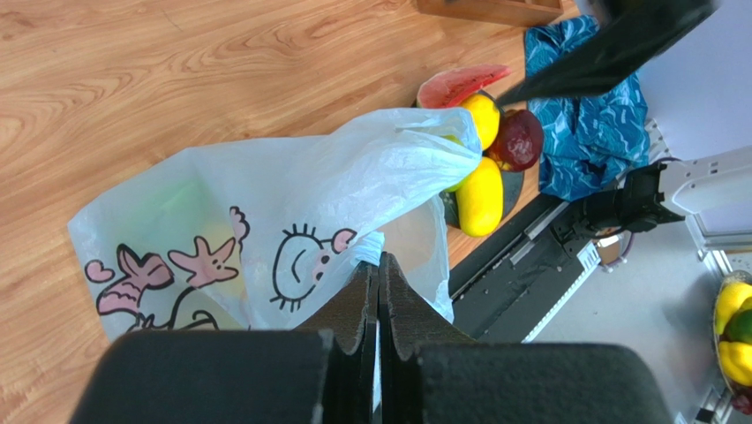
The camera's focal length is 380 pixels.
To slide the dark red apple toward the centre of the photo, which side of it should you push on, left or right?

Right.

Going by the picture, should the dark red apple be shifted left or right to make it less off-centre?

Left.

